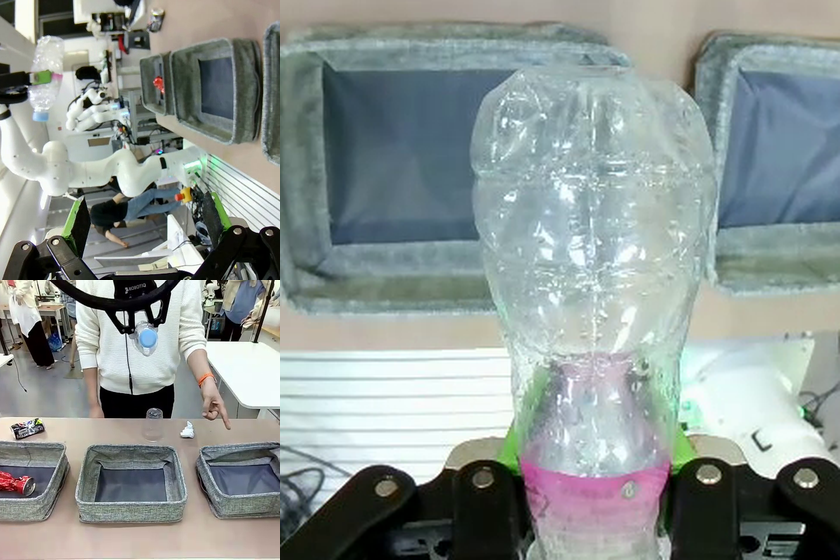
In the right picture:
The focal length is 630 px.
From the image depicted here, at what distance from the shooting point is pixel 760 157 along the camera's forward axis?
57.3cm

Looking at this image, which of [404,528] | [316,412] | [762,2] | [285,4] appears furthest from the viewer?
[316,412]

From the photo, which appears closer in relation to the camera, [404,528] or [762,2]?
[404,528]

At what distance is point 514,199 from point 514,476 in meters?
0.052

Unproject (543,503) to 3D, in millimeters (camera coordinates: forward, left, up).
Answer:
(113, 3, -42)

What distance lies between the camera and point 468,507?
10.4 cm

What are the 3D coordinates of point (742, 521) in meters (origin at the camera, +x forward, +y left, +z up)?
(0.102, -0.032, -0.043)

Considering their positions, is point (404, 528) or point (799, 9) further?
point (799, 9)

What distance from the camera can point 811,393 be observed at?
214.9 cm

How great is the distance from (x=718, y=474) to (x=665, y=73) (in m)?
0.471

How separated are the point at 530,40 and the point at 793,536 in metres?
0.446

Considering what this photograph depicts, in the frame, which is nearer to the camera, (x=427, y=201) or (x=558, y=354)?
(x=558, y=354)

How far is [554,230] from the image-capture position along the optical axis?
0.334 ft

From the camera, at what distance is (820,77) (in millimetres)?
543

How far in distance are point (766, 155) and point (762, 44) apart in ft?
0.451

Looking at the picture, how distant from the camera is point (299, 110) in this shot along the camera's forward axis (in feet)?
1.541

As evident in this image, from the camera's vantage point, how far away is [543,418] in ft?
0.353

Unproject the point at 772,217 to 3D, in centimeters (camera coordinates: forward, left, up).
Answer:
(60.7, -21.5, 6.1)

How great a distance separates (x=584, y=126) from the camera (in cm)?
10.1

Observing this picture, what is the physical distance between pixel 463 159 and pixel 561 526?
0.445m

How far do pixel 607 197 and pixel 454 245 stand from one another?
47.4 cm

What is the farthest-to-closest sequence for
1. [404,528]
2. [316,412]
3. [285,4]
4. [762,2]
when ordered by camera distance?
[316,412]
[762,2]
[285,4]
[404,528]

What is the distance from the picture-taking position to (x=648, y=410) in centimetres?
10.7
